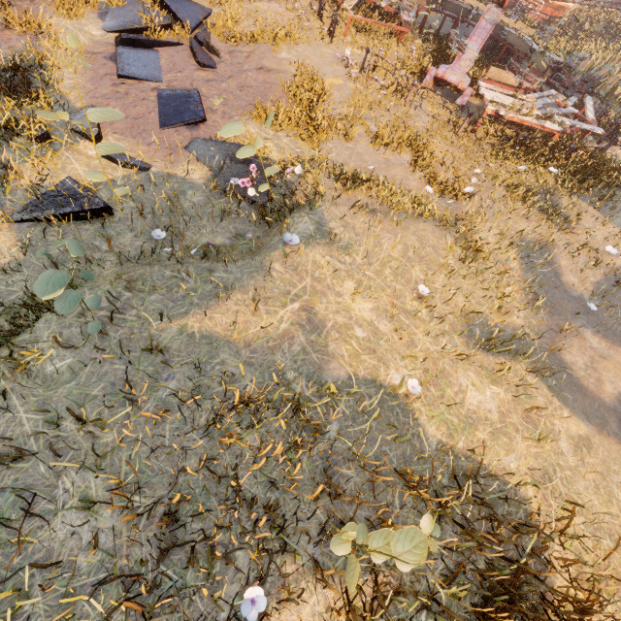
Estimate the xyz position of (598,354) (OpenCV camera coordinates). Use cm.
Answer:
(591, 91, 638)

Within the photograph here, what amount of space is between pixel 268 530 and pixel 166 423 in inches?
59.3

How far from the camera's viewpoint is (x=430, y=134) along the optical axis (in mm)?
9562

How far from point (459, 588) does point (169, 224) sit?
6703 mm

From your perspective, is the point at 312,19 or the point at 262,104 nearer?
the point at 262,104

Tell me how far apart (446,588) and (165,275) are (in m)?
4.88

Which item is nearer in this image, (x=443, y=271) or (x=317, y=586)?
(x=317, y=586)

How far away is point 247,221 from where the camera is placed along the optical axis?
6484 millimetres

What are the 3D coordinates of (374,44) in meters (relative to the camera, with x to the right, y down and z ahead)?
(2.44, -10.21, 11.91)

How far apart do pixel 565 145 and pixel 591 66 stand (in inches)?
620

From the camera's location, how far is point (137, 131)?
22.7ft

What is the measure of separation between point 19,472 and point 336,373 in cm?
332

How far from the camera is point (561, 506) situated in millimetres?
4000

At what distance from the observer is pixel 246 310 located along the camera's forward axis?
13.9ft

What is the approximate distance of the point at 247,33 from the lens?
9.51 meters

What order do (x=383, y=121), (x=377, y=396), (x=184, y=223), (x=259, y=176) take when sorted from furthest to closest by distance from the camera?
(x=383, y=121), (x=259, y=176), (x=184, y=223), (x=377, y=396)

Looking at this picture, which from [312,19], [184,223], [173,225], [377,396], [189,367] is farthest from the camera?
[312,19]

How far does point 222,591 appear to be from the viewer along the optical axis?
279cm

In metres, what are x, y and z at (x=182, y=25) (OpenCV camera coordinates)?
(-3.93, -8.76, 9.55)

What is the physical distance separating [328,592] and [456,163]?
1050cm

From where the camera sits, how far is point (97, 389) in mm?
3312

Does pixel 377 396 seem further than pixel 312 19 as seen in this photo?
No

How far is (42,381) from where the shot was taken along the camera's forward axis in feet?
10.5
